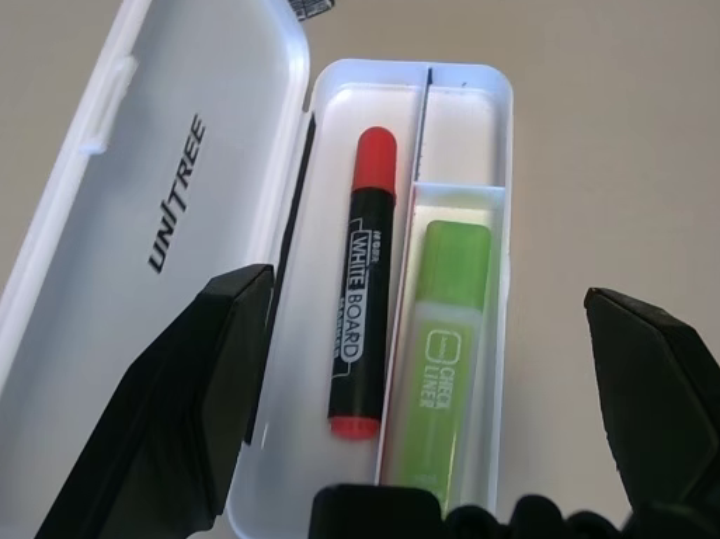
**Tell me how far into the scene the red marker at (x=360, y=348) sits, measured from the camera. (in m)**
0.190

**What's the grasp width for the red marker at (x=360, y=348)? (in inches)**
0.6

